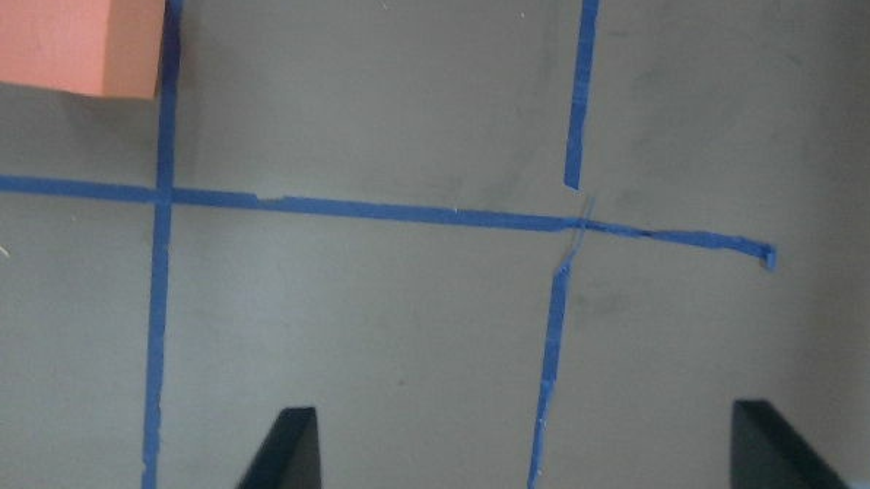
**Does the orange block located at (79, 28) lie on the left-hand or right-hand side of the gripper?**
left

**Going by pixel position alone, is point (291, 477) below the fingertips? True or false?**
True

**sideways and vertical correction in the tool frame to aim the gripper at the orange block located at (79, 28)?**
204 millimetres to the left, 112 millimetres up

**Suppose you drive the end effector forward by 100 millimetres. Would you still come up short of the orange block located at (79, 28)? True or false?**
True

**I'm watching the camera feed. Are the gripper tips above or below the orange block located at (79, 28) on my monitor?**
Below

